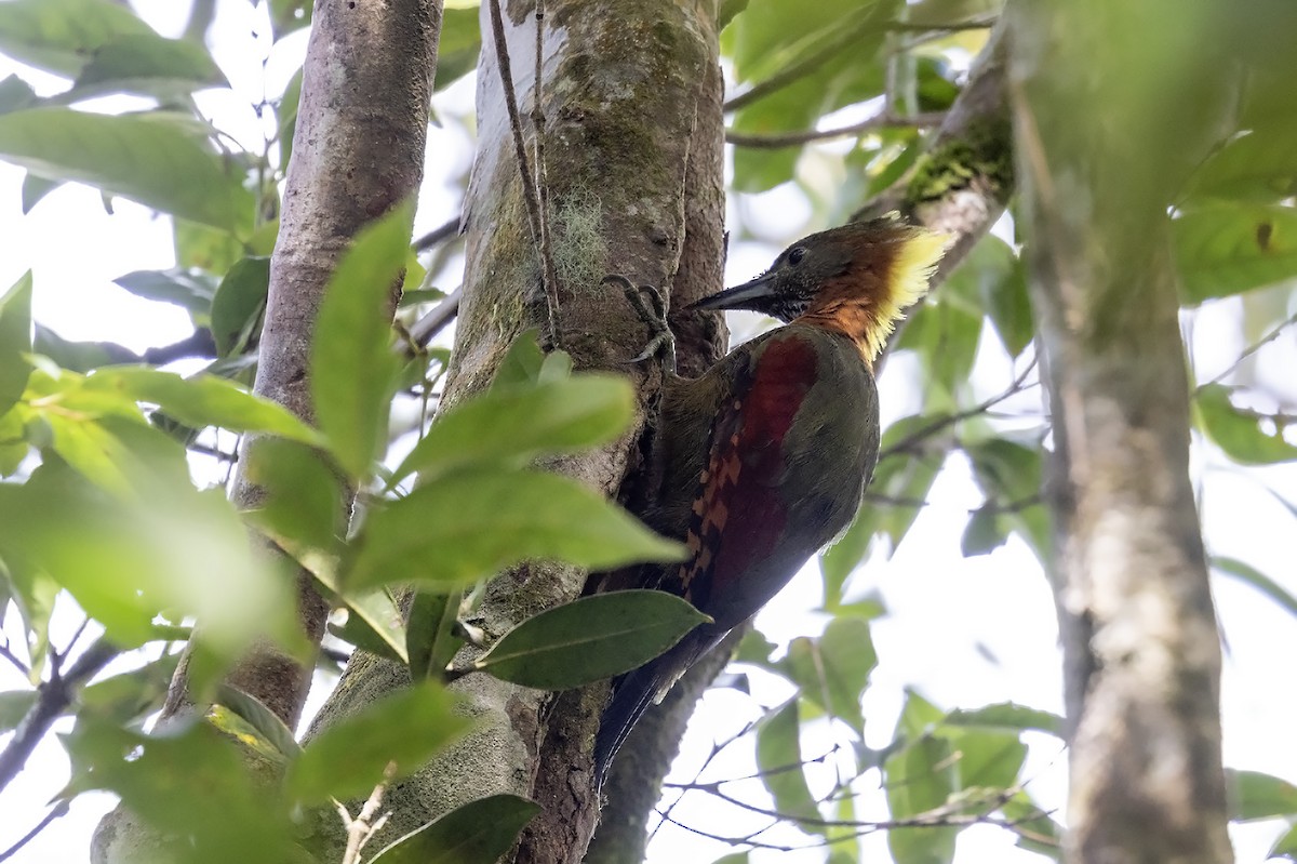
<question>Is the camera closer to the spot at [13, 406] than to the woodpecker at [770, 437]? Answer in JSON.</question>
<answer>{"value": true}</answer>
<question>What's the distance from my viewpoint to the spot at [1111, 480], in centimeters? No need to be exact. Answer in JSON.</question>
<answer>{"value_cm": 31}</answer>
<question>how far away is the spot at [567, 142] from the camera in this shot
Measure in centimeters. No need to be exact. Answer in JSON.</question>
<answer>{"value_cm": 56}</answer>
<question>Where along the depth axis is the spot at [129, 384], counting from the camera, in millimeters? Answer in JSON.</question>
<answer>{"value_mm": 339}</answer>
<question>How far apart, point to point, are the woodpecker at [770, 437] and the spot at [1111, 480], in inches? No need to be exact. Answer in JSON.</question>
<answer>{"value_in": 12}</answer>
